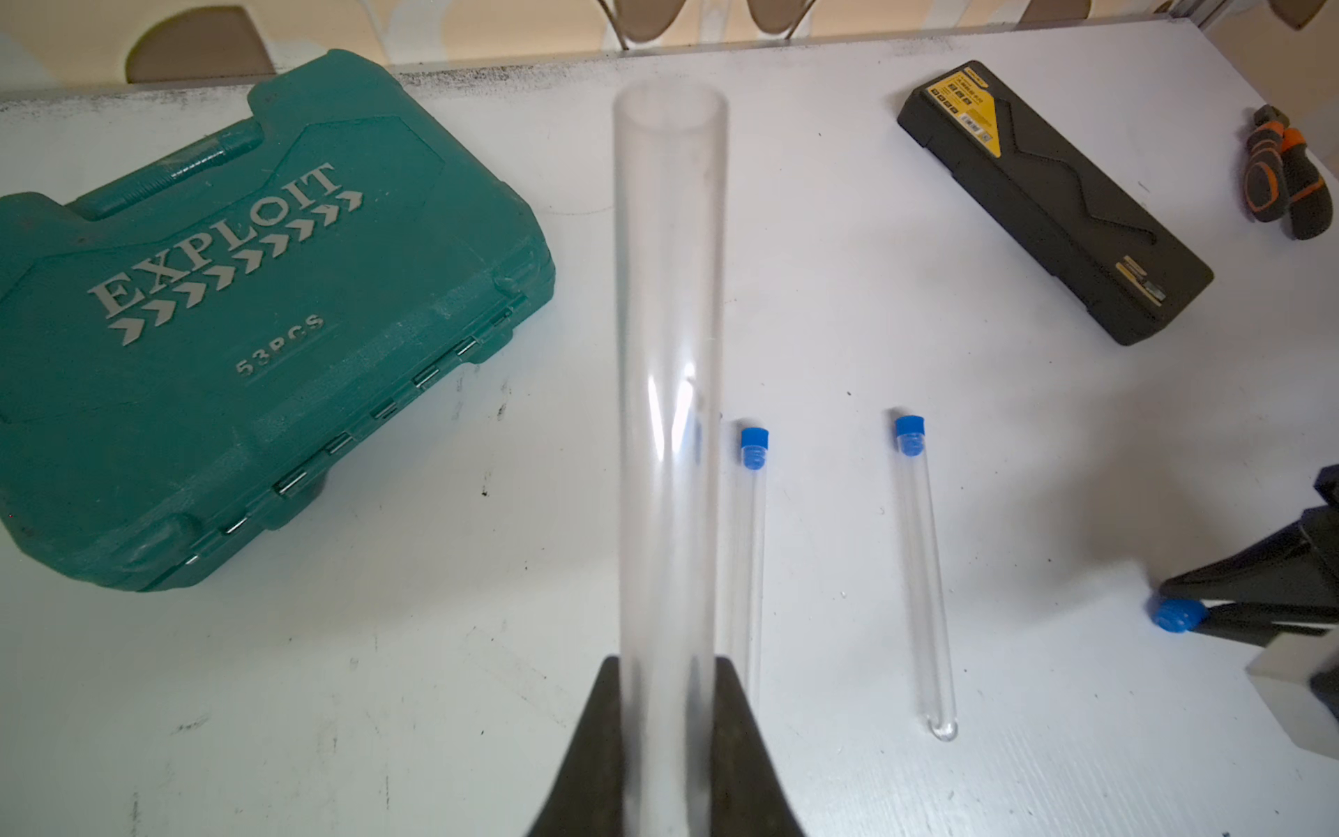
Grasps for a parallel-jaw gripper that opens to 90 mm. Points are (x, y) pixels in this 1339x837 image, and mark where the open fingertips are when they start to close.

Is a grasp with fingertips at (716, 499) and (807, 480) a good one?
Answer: No

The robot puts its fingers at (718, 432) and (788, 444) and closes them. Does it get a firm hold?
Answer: Yes

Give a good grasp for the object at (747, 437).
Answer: [[725, 418], [778, 480]]

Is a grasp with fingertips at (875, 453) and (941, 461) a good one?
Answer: No

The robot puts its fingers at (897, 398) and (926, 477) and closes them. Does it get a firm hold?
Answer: Yes

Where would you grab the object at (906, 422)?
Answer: [[878, 435], [932, 439]]

